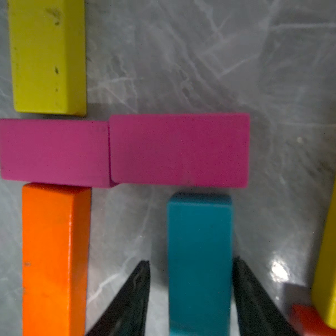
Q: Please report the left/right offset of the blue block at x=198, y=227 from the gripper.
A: 6 millimeters to the right.
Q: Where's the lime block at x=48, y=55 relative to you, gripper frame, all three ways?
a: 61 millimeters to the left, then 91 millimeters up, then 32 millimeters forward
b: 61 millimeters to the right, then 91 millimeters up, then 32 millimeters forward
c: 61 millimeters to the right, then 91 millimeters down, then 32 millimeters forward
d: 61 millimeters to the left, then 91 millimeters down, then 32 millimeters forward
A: a
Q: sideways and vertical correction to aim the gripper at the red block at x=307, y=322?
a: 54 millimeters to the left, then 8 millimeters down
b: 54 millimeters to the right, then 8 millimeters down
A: b
